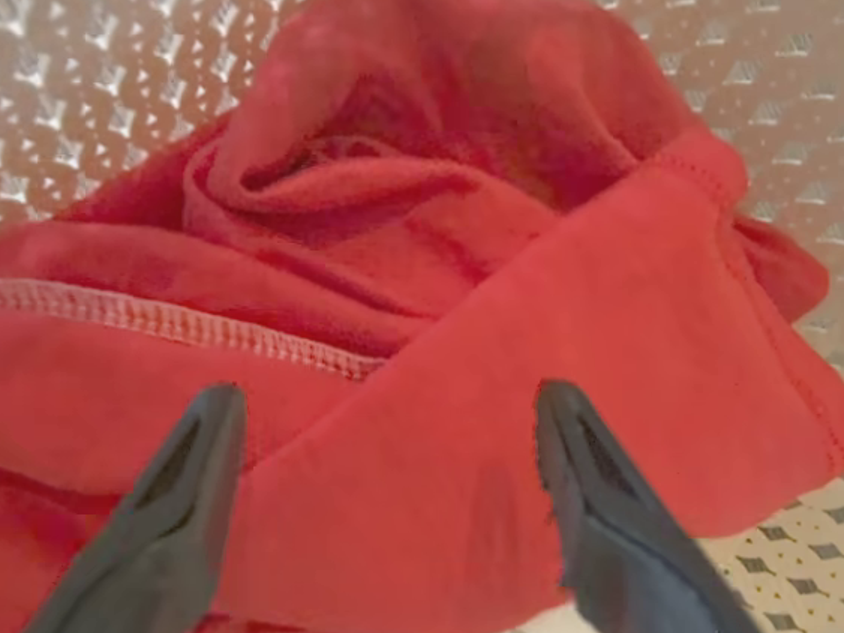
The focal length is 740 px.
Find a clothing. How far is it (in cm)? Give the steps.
Location: (444, 231)
Endpoints: (138, 169), (503, 630)
Span in pixels = sqrt((503 - 138)^2 + (630 - 169)^2) = 588 px
Physical span: about 12.2 cm
Depth = focal length * physical span / span in pixels = 740 * 12.2 / 588 = 15.4 cm
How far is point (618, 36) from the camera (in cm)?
16.6
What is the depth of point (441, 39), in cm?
15.5
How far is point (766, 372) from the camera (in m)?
0.156
